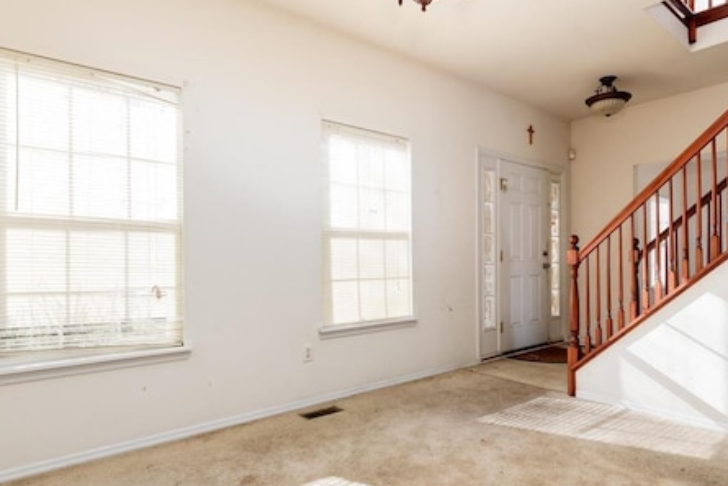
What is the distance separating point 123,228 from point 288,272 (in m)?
1.05

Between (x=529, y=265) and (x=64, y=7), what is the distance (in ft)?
14.7

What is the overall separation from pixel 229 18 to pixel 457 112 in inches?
86.7

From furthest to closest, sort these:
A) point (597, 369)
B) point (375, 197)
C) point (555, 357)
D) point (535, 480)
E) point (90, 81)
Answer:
point (555, 357) > point (375, 197) > point (597, 369) > point (90, 81) > point (535, 480)

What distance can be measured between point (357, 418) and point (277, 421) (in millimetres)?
515

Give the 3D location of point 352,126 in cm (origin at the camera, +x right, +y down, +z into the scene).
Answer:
(-8, -90, 365)

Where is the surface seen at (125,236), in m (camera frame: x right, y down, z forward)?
(-1.32, -0.03, 2.69)

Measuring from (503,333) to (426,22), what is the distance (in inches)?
120

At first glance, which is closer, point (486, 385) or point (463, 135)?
point (486, 385)

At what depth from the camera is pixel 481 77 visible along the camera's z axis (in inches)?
174

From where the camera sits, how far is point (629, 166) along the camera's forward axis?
5.02 m

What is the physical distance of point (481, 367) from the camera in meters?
4.35

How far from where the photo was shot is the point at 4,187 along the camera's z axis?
237 centimetres

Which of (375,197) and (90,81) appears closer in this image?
(90,81)

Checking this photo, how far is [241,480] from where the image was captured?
7.35 ft

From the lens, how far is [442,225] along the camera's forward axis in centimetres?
424

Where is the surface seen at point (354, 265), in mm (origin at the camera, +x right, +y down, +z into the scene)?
(-66, 181, 3675)

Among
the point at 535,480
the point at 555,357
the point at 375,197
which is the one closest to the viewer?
the point at 535,480

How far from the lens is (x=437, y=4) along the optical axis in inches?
124

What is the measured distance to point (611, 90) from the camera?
4368mm

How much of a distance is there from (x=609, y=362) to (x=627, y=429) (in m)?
0.55

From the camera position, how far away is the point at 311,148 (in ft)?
11.2
